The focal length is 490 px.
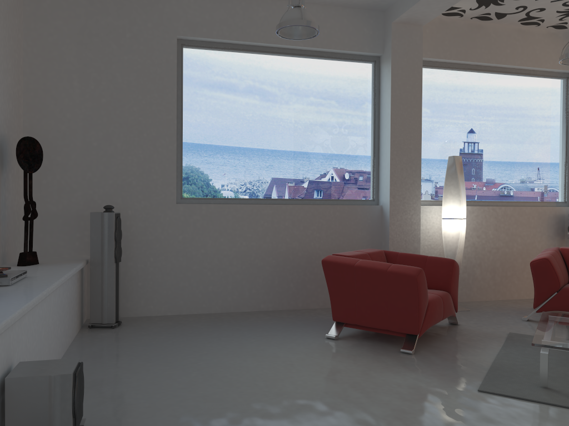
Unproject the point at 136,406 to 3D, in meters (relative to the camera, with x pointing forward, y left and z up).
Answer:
(2.90, 0.87, -1.14)

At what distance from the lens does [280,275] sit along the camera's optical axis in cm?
559

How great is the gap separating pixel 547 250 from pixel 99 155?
5.00m

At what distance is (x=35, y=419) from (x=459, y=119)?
563cm

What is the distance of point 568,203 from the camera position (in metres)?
6.66

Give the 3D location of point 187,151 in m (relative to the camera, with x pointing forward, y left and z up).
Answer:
(5.44, 1.07, 0.68)

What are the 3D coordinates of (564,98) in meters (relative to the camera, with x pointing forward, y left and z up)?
(6.64, -3.77, 1.55)

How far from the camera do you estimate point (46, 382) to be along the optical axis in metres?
2.35

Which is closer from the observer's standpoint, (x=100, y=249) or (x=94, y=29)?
(x=100, y=249)

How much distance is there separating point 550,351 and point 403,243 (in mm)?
2038

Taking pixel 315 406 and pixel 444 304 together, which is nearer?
pixel 315 406

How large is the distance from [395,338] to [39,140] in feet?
13.0

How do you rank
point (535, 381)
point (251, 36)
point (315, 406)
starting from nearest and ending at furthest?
point (315, 406)
point (535, 381)
point (251, 36)

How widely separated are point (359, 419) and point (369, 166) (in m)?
3.70

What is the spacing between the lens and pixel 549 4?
18.3ft

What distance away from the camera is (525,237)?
638 centimetres

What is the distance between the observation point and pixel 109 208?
4740mm

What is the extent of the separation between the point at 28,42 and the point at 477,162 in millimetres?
5343

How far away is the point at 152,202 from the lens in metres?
5.24

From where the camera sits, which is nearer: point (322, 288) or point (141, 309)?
point (141, 309)

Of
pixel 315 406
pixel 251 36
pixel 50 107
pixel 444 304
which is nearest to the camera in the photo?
pixel 315 406

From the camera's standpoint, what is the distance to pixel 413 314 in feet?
13.3

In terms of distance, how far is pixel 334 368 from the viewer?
361cm
